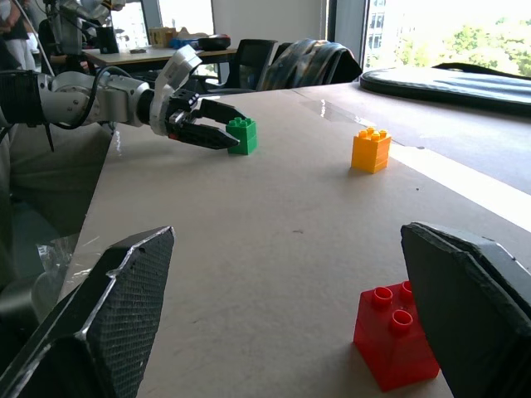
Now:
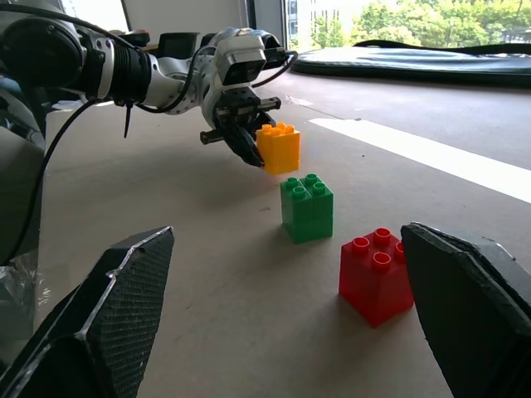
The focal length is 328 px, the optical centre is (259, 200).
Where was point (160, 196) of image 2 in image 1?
[199, 201]
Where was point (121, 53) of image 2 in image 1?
moved
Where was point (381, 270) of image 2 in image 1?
[398, 333]
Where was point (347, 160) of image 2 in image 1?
[398, 192]
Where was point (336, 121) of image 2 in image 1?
[396, 147]
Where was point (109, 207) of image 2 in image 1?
[150, 204]
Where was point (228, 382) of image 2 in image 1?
out of view
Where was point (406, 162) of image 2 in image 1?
[465, 204]
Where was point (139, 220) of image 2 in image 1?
[173, 221]
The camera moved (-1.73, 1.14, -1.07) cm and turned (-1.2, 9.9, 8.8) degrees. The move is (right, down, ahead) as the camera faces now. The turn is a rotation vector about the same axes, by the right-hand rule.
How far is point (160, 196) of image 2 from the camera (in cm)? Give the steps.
In image 1: (199, 201)
Lens distortion: small
With the camera's turn undone = (199, 201) rotated by (1.2, -9.9, -8.8) degrees = (139, 208)
Parallax in x = 139 - 160 = -21 px
Pixels from centre = 139 - 259 = -120 px
Depth = (focal length * move right - pixels from centre * move ahead) / parallax = (328 * (-1.73) - (-120) * (-1.07)) / (-21) = (-567.44 - 128.4) / (-21) = -695.84 / (-21) = 33.1 cm
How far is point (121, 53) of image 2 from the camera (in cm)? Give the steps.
In image 1: it moved, so can't triangulate
Depth ~ 33.6 cm
